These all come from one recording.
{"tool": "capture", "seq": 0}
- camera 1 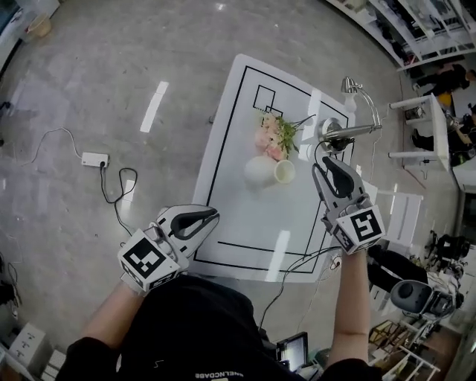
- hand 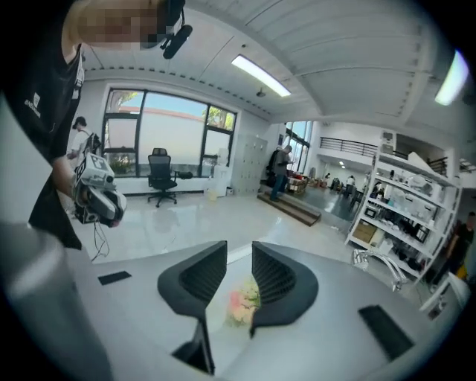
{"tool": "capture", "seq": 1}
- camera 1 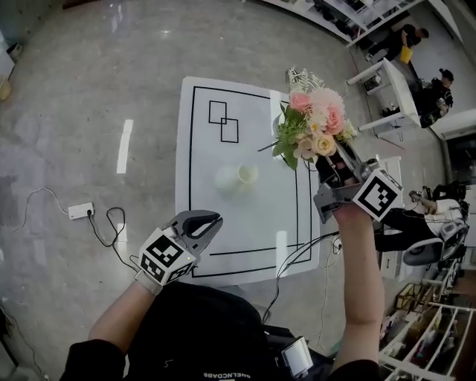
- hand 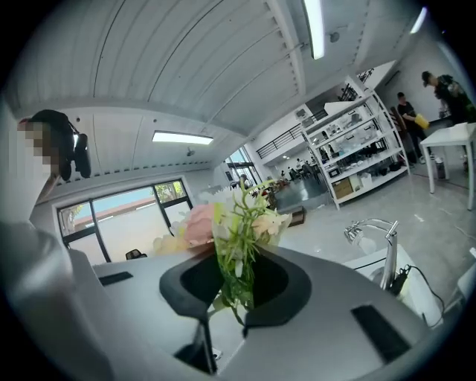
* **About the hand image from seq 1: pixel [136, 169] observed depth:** 2.19 m
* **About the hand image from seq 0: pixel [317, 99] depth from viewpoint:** 1.75 m
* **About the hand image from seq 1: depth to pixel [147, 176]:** 2.45 m
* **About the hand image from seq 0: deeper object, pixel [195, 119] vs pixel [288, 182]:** pixel [288, 182]
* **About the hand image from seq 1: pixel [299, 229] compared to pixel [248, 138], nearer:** pixel [299, 229]
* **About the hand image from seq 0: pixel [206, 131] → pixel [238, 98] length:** 1.36 m
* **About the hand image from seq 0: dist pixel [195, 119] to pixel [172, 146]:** 0.96 m
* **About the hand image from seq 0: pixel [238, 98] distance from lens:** 2.73 m
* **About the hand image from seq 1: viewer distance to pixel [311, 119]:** 2.03 m
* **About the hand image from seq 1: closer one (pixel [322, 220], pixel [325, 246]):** pixel [325, 246]
